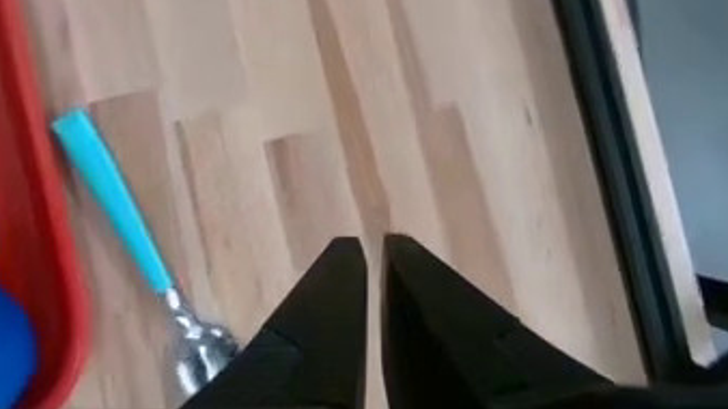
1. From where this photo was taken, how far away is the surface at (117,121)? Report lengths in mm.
380 mm
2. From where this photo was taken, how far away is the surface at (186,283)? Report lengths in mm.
390 mm
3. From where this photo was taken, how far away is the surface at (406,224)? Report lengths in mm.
408 mm
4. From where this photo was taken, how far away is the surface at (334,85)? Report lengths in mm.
398 mm
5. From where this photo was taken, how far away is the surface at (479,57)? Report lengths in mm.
410 mm
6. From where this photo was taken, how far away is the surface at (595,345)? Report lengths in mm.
426 mm
